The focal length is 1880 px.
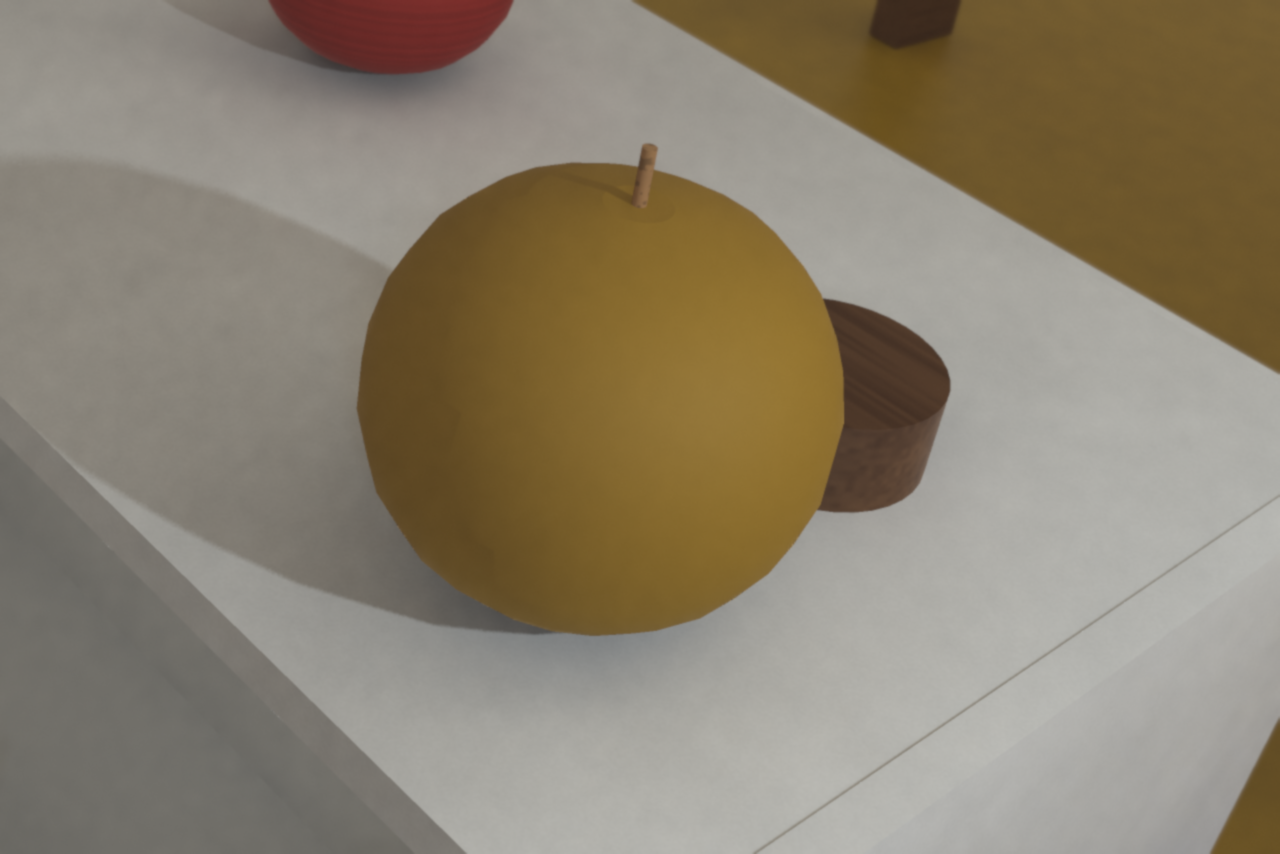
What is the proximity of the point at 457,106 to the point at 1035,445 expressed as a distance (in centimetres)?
17.7

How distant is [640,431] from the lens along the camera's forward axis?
0.919 feet

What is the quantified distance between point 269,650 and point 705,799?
76mm

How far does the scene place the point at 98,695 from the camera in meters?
0.510

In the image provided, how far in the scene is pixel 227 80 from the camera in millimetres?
472

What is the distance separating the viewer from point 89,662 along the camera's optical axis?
52.0cm

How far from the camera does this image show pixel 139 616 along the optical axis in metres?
0.519

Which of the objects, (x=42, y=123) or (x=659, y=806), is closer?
(x=659, y=806)

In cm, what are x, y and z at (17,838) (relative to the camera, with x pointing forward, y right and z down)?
(46.7, -15.5, 10.2)

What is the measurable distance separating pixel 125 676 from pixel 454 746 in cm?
24.5

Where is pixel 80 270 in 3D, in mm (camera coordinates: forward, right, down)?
(392, -117, -33)

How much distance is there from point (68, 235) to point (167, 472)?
85mm

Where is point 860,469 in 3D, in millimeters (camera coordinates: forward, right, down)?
(363, 43, 8)

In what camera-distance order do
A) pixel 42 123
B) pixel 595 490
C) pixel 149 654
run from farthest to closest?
pixel 149 654, pixel 42 123, pixel 595 490

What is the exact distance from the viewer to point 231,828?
0.481 metres

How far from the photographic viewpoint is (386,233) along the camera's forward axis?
42.5 centimetres

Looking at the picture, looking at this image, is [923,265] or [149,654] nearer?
[923,265]

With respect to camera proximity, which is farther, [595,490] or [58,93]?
[58,93]

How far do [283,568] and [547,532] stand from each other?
65mm

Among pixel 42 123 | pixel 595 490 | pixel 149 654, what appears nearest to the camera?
pixel 595 490

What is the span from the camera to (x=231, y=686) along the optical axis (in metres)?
0.492

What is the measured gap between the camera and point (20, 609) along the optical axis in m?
0.532

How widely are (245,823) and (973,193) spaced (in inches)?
90.66
